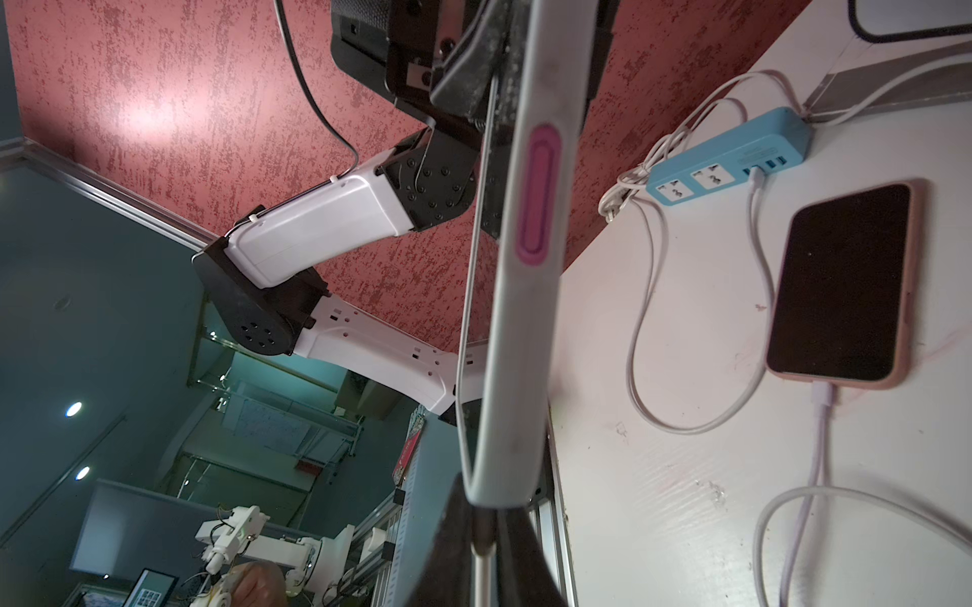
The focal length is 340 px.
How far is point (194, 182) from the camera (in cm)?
65.0
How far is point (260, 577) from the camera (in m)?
0.766
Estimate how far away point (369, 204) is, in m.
0.280
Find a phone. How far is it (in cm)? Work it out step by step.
Location: (845, 294)
Opposite edges: (834, 383), (852, 193)
Size in pixels = √((852 - 834)² + (383 - 193)²) = 191 px
Real size ≈ 15.1 cm
Distance = focal length · real size / size in pixels = 340 · 15.1 / 191 = 26.9 cm
